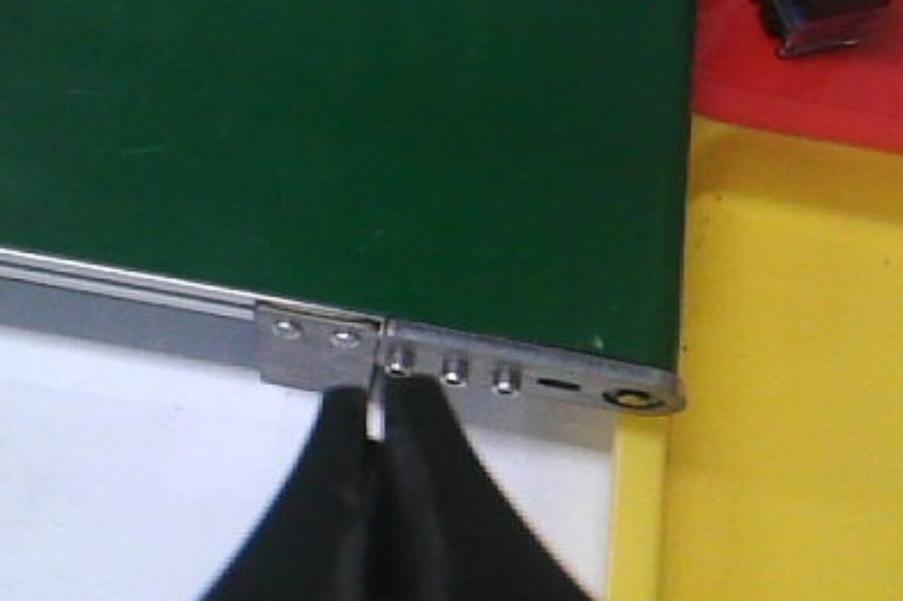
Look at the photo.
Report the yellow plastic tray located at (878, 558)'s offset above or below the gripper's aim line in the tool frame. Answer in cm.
15.8 centimetres down

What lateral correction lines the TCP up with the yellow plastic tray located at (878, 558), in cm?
14.5 centimetres right

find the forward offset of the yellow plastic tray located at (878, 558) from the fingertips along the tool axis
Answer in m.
0.179 metres

